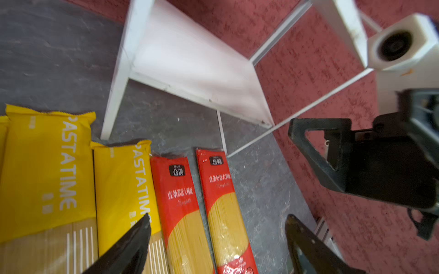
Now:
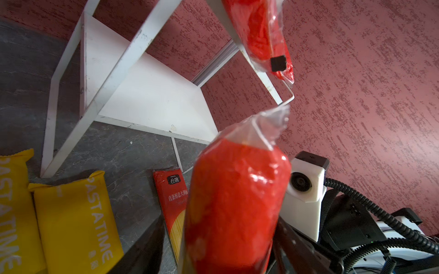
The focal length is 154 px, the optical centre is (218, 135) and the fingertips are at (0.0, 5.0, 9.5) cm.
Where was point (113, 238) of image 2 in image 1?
[152, 203]
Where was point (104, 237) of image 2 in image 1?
[145, 201]
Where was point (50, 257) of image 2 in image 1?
[100, 208]
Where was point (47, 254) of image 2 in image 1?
[98, 204]
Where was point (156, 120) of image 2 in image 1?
[196, 88]
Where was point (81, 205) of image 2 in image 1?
[128, 168]
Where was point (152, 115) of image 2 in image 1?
[193, 83]
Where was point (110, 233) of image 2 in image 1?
[151, 198]
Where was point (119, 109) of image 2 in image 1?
[156, 69]
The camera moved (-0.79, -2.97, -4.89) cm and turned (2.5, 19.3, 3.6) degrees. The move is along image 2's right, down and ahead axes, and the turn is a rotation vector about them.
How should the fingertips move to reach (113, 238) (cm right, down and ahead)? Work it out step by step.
In image 1: (152, 203)
Lens distortion: small
With the camera's turn undone = (152, 203) rotated by (-2.5, -19.3, -3.6) degrees = (81, 236)
Disparity in x = 81 - 113 = -32 px
Pixels from centre = 81 - 218 = -137 px
Depth = (focal length × move right - pixels from centre × move ahead) / disparity = (154 × (-0.79) - (-137) × (-4.89)) / (-32) = (-121.66 - 669.93) / (-32) = -791.59 / (-32) = 24.7 cm
Right of the camera ≈ -16.7 cm
Down from the camera ≈ 15.4 cm
From the fingertips = (right, down, depth) - fingertips = (-16.7, 15.4, 24.7) - (0.0, 5.0, 9.5) = (-16.7, 10.4, 15.2) cm
Would closing now pinch that exact spot? no
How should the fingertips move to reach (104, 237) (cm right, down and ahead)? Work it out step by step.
In image 1: (145, 201)
Lens distortion: small
With the camera's turn undone = (145, 201) rotated by (-2.5, -19.3, -3.6) degrees = (69, 236)
Disparity in x = 69 - 104 = -35 px
Pixels from centre = 69 - 218 = -149 px
Depth = (focal length × move right - pixels from centre × move ahead) / disparity = (154 × (-0.79) - (-149) × (-4.89)) / (-35) = (-121.66 - 728.61) / (-35) = -850.27 / (-35) = 24.3 cm
Right of the camera ≈ -18.0 cm
Down from the camera ≈ 15.0 cm
From the fingertips = (right, down, depth) - fingertips = (-18.0, 15.0, 24.3) - (0.0, 5.0, 9.5) = (-18.0, 10.0, 14.8) cm
Would closing now pinch that exact spot? no
